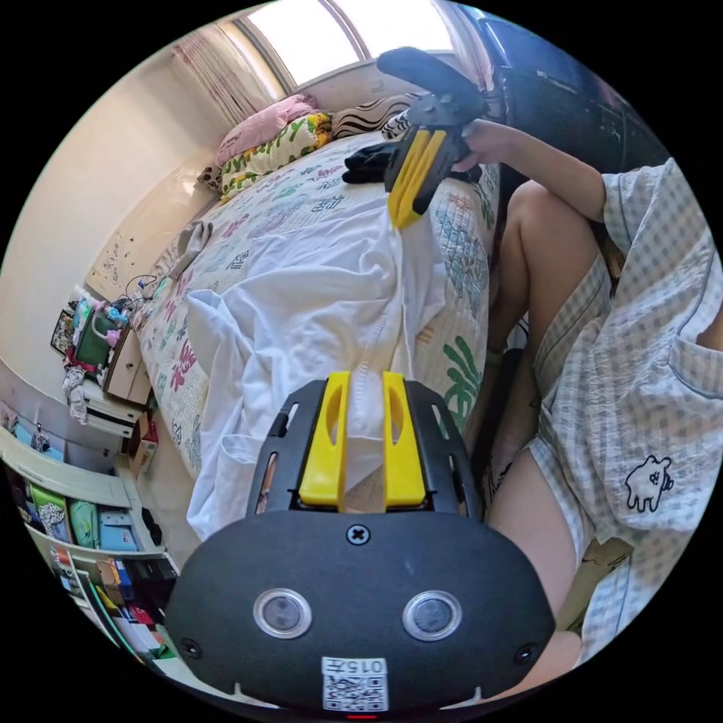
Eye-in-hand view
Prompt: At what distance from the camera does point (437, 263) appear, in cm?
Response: 26.0 cm

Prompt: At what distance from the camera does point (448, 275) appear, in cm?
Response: 27.1 cm

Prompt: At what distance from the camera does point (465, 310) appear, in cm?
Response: 28.8 cm

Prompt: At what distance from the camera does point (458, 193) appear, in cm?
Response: 31.7 cm

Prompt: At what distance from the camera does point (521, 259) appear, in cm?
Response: 36.5 cm

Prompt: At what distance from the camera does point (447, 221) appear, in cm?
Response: 29.6 cm

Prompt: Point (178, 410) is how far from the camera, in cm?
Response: 33.4 cm

